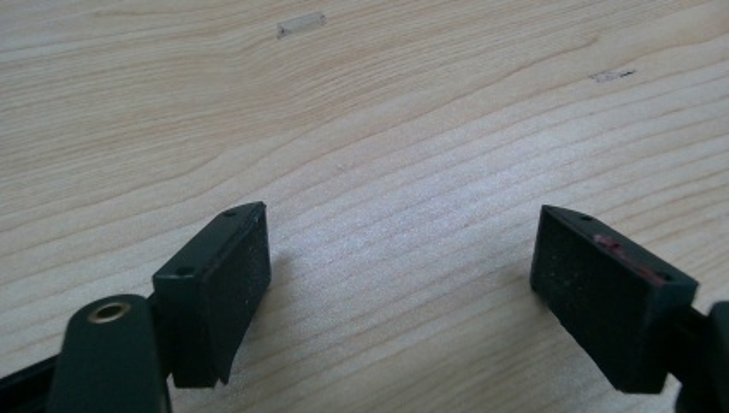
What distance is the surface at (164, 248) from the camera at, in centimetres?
about 11.4 cm
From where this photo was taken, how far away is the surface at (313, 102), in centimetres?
about 14.0 cm
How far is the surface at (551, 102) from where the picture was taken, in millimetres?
about 140 mm
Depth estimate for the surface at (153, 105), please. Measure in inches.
about 5.5 in
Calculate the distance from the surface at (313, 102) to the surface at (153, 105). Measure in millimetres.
about 60 mm
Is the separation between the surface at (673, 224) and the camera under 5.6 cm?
nope
